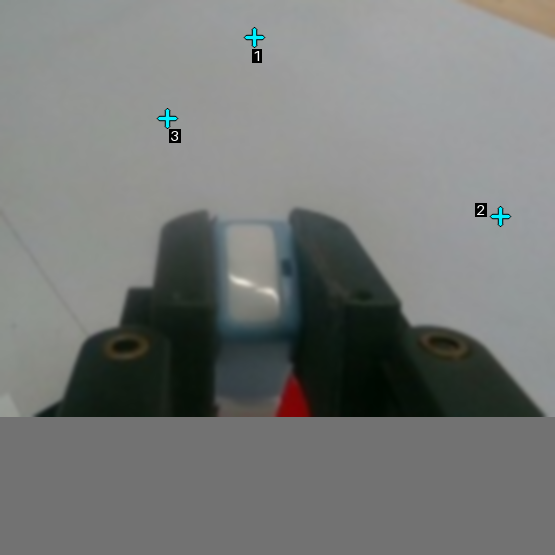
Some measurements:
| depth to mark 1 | 331 mm |
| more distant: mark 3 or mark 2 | mark 3 |
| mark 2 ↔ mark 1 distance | 173 mm |
